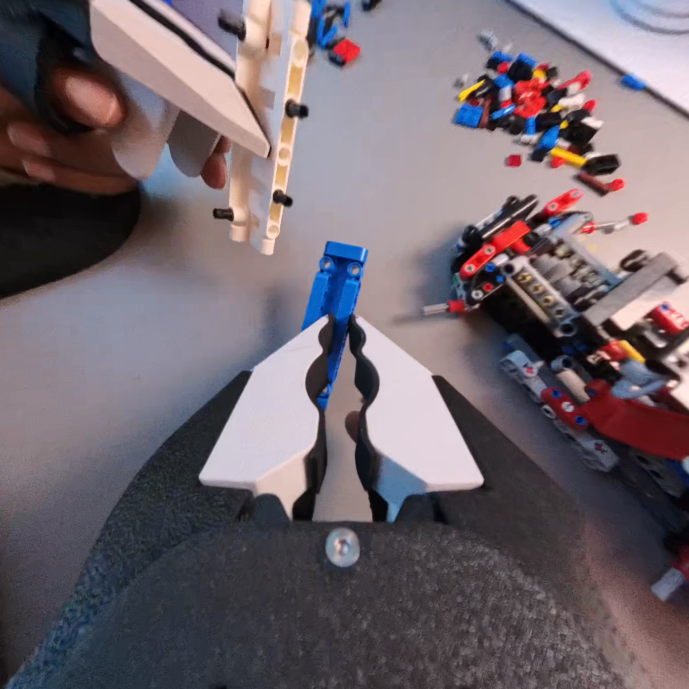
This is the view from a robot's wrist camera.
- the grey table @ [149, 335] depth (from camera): 188 mm.
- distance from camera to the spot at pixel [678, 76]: 216 mm.
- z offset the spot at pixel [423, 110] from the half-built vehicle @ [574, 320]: 95 mm.
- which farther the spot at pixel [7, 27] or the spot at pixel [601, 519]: The spot at pixel [601, 519].
